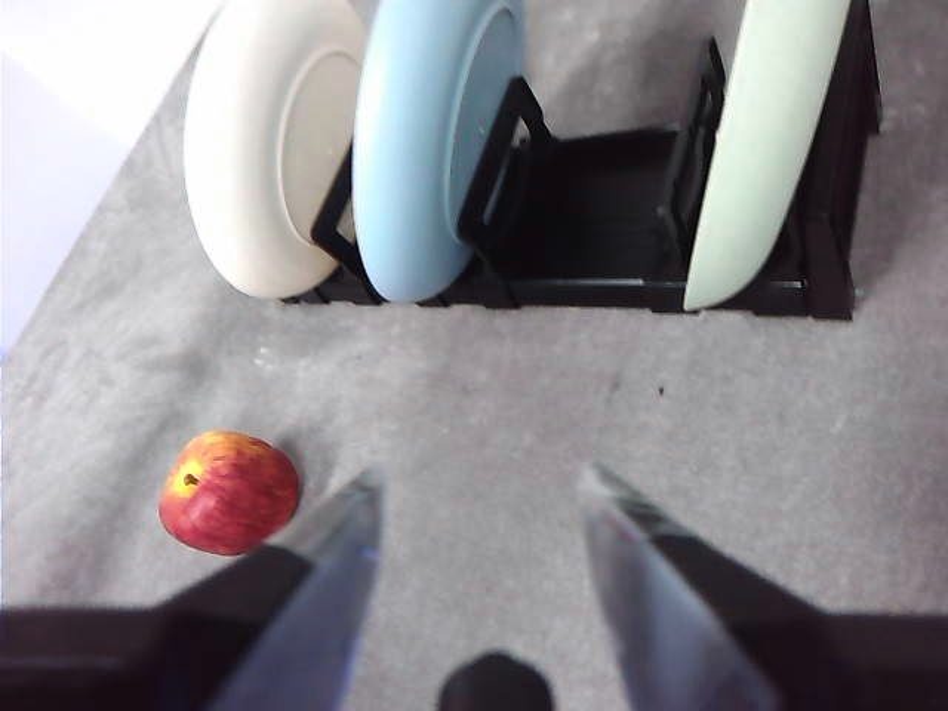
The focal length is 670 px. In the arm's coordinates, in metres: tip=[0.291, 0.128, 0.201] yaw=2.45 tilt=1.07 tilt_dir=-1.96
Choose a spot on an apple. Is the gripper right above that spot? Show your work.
Apple: pixel (231, 488)
Where the gripper would land: (704, 661)
Offset right in the picture ≈ -0.235 m
Offset up in the picture ≈ 0.102 m
Picture right, in the arm's axes = (cos(yaw), sin(yaw)) = (cos(2.45), sin(2.45)) = (-0.770, 0.638)
Picture up, in the arm's axes = (-sin(yaw), cos(yaw)) = (-0.638, -0.770)
Move = offset right × picture right + offset up × picture up = -0.235 × (-0.770, 0.638) + 0.102 × (-0.638, -0.770) = (0.116, -0.228) m
New position = tip + move = (0.291, 0.128) + (0.116, -0.228) = (0.407, -0.100) m
Length of the move = √(0.116² + (-0.228)²) = 0.256 m
Lined up (within 0.02 m)? 0.256 ≥ 0.02, so no
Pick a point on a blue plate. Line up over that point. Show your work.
Blue plate: pixel (442, 58)
Where the gripper would land: (704, 661)
Offset right in the picture ≈ -0.030 m
Offset up in the picture ≈ 0.201 m
Picture right, in the arm's axes = (cos(yaw), sin(yaw)) = (cos(2.45), sin(2.45)) = (-0.770, 0.638)
Picture up, in the arm's axes = (-sin(yaw), cos(yaw)) = (-0.638, -0.770)
Move = offset right × picture right + offset up × picture up = -0.030 × (-0.770, 0.638) + 0.201 × (-0.638, -0.770) = (-0.105, -0.174) m
New position = tip + move = (0.291, 0.128) + (-0.105, -0.174) = (0.186, -0.046) m
Length of the move = √((-0.105)² + (-0.174)²) = 0.203 m
Lined up before moving (within 0.02 m)? 0.203 ≥ 0.02, so no
